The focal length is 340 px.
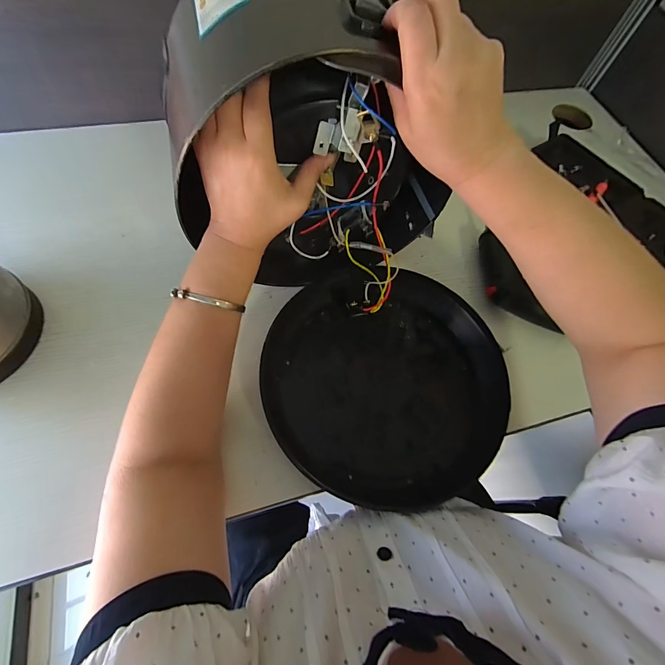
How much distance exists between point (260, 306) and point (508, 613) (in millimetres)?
351

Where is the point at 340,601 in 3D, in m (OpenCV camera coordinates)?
(0.006, 0.184, 0.232)

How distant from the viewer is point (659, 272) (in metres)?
0.260

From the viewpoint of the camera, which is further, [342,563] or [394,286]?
[394,286]

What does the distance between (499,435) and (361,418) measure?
0.139 metres

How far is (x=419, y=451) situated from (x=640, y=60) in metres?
0.835

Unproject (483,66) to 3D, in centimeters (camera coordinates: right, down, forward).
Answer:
(9.6, -16.9, 21.6)

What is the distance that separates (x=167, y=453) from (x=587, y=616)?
28.7 centimetres

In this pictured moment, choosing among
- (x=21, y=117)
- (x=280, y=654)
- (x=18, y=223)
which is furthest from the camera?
(x=21, y=117)

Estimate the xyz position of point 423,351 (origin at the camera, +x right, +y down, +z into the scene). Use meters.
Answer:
(0.109, 0.022, 0.403)

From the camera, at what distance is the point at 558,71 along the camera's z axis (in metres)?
0.719

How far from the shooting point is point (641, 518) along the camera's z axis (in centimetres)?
21.3

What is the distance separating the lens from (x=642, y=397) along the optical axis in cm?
25.2

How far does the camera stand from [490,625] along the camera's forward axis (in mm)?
201

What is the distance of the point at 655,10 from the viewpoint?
1.923ft

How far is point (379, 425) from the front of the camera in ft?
1.198

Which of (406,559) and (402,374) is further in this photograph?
(402,374)

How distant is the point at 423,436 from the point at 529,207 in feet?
0.783

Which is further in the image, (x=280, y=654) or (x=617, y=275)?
(x=617, y=275)

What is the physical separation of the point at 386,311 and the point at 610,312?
216mm

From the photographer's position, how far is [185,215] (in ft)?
0.929

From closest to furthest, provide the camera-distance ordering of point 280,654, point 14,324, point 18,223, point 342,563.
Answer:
point 280,654, point 342,563, point 14,324, point 18,223

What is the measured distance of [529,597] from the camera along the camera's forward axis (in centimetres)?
20.5
